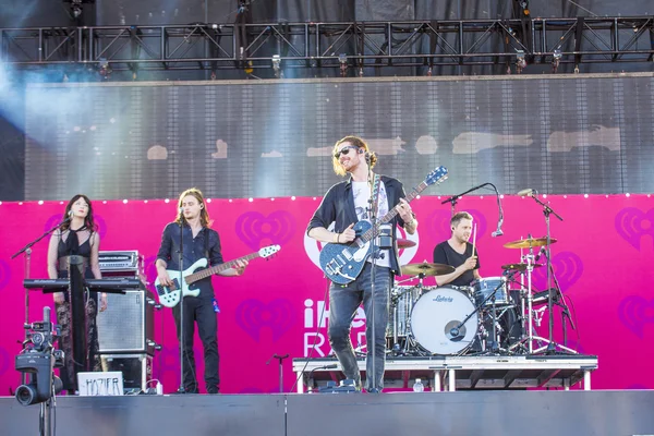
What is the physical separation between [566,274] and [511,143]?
2303 millimetres

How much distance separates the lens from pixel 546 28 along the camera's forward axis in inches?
450

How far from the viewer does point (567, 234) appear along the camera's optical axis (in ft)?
31.9

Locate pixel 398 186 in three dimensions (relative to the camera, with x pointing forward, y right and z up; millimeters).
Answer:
(6461, 472, 205)

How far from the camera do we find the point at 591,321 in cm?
945

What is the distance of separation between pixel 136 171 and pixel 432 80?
3652 mm

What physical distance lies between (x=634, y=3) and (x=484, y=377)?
5312 millimetres

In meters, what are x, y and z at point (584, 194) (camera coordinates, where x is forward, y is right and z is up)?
(10.34, 2.73, 0.25)

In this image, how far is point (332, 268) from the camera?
6309 millimetres

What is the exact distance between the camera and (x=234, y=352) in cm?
953

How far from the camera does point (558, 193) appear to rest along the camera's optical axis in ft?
37.2

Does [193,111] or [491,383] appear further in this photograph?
[193,111]

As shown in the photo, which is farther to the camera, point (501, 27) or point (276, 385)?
point (501, 27)

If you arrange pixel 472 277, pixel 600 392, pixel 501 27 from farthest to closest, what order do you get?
pixel 501 27 → pixel 472 277 → pixel 600 392

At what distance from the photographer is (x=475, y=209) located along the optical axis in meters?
9.85

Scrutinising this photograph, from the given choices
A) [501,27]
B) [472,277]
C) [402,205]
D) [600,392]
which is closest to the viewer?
[600,392]

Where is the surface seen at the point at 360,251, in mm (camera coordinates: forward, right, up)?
(6316, 215, -215)

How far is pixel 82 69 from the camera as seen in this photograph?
458 inches

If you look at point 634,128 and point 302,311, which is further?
point 634,128

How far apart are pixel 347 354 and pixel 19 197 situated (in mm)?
6754

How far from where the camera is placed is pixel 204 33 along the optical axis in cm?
1147

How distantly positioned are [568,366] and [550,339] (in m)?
0.40

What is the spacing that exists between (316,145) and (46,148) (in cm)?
319
